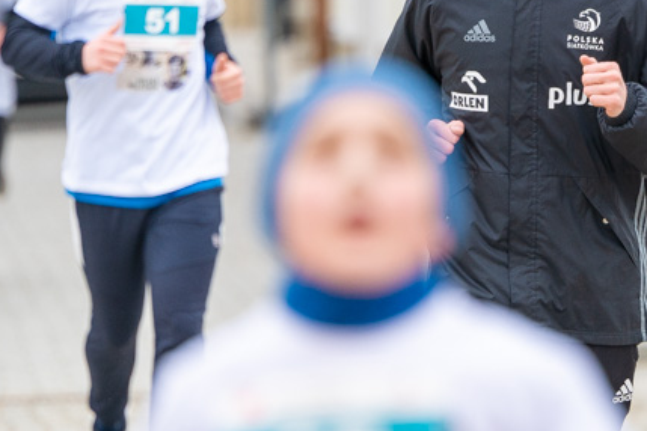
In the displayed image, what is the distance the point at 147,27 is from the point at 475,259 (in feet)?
6.09

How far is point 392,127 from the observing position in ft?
7.62

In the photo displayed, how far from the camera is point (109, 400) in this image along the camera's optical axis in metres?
6.75

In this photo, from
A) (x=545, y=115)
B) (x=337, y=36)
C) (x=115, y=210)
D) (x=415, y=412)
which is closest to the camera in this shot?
(x=415, y=412)

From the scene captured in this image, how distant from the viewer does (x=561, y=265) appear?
5042mm

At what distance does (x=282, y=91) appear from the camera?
23836 millimetres

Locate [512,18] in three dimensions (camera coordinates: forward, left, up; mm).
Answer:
(5103, -439, 458)

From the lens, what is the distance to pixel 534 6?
509 centimetres

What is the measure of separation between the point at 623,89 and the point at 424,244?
8.60 ft

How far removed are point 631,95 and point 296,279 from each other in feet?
8.90

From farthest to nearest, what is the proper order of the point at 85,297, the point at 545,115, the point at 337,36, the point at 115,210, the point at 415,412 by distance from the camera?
the point at 337,36
the point at 85,297
the point at 115,210
the point at 545,115
the point at 415,412

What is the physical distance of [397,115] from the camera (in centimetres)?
234

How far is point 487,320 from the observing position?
2.41 meters

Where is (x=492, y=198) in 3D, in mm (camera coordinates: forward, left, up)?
(5131, -395, 40)

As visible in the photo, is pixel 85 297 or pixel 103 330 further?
pixel 85 297

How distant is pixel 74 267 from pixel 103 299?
6464mm

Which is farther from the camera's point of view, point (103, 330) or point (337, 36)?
point (337, 36)

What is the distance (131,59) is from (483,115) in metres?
1.84

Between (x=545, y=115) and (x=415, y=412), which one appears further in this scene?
(x=545, y=115)

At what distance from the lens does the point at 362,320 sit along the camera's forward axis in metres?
2.29

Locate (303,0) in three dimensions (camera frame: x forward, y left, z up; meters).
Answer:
(34.23, 0.31, 3.35)

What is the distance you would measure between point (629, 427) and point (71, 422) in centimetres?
220

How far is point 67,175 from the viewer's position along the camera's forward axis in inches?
265
